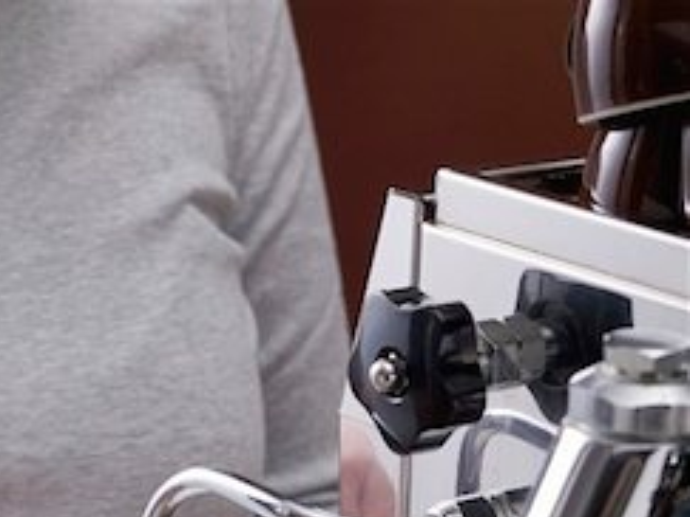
Question: Quick check: how far is the point at (9,484) from the black plastic knob at (415,367) in m? Just the number.
Answer: 0.49

Question: How far does the camera sit from the black plastic knob at (415,367) in m? Just the number.
Answer: 1.34

Question: Range to the point at (9,484) in m? Just the number.
Answer: 1.80

Question: How distant is the point at (197,112) from the point at (228,180) in m? Just the number.
Answer: 0.04

Question: Where along the depth axis is the point at (197,112), counting from the camera in m? Just the number.
Answer: 1.90

